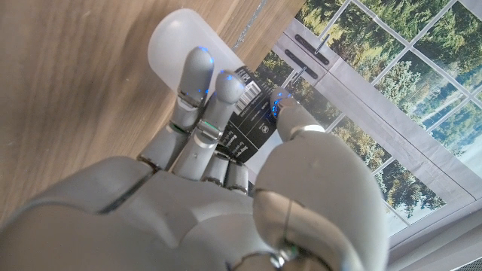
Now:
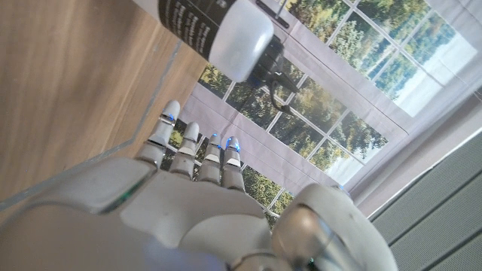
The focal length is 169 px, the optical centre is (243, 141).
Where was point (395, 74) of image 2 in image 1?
[462, 125]
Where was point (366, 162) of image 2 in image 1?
[412, 222]
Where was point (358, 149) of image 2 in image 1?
[403, 205]
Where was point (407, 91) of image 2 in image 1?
[477, 147]
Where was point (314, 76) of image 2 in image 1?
[353, 116]
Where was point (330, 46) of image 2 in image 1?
[375, 86]
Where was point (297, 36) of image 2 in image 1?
[336, 73]
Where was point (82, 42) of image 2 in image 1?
[112, 108]
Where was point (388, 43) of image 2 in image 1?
[455, 89]
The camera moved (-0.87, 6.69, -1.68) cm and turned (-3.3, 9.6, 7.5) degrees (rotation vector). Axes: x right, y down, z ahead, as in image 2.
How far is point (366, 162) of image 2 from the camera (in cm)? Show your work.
Same point in image 1: (412, 222)
Lens distortion: small, but non-square pixels can throw off triangulation
Estimated depth: about 66.6 cm
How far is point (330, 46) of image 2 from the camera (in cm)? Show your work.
Same point in image 1: (375, 86)
Lens distortion: small, but non-square pixels can throw off triangulation
Estimated depth: about 55.0 cm
